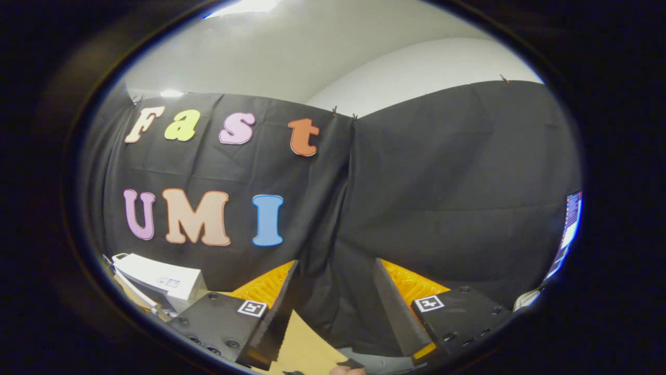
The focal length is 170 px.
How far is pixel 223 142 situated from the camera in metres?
0.739

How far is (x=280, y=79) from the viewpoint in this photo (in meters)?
1.594

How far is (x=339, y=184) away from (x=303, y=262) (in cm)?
62.1

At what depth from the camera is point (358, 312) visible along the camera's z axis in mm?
864

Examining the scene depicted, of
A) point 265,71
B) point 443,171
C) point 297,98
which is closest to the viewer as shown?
point 443,171

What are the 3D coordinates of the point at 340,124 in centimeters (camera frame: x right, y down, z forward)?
(4.3, -55.4, 112.3)

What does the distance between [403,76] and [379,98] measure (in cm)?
31.0

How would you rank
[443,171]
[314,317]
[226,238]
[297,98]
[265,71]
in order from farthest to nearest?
1. [297,98]
2. [265,71]
3. [314,317]
4. [226,238]
5. [443,171]

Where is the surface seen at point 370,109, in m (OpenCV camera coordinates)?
(0.281, -0.720, 1.132)

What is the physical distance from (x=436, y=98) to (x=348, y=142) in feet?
2.243

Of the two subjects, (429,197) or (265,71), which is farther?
(265,71)

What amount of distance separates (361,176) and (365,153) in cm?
16.7

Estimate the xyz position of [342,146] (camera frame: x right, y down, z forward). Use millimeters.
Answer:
(55, -348, 1102)

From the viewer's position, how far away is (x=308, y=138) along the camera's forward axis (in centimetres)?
101.9

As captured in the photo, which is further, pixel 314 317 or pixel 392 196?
pixel 314 317

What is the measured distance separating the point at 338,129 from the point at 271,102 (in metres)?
0.526

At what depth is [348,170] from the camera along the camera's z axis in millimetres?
1083

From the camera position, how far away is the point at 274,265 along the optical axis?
0.840 meters

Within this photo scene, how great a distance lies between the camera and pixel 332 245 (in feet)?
3.386

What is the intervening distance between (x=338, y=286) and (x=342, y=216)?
0.565 meters

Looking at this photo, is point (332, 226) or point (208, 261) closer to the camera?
point (208, 261)

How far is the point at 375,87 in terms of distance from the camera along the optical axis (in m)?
1.127

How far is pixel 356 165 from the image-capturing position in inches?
40.59
